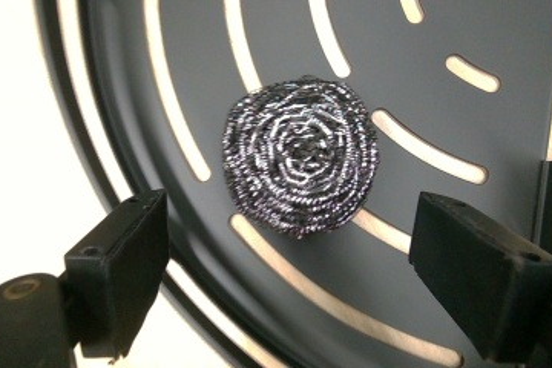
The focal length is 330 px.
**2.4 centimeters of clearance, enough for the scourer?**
no

